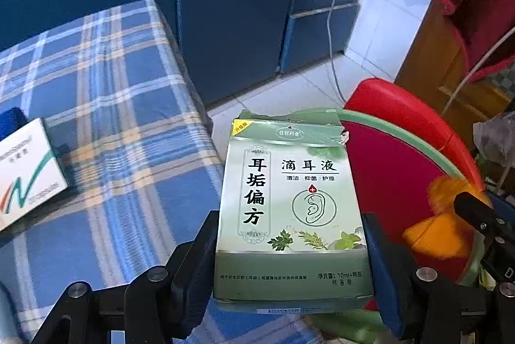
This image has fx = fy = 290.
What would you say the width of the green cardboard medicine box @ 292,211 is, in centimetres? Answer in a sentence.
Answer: Edge to edge, the green cardboard medicine box @ 292,211 spans 5.5 cm.
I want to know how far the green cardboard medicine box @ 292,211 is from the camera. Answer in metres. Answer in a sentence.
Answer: The depth of the green cardboard medicine box @ 292,211 is 0.110 m.
